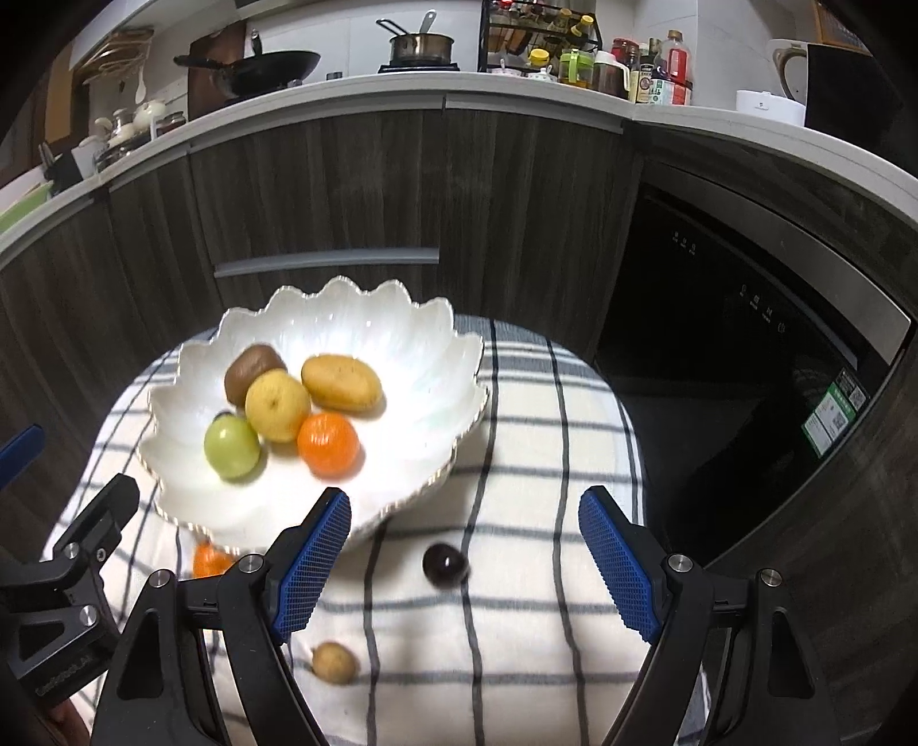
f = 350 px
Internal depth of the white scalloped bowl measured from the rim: 0.062m
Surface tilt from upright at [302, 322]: 42 degrees
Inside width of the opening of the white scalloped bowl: 0.267m
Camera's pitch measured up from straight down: 50 degrees
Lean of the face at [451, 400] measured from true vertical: 35 degrees
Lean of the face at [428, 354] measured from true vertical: 38 degrees
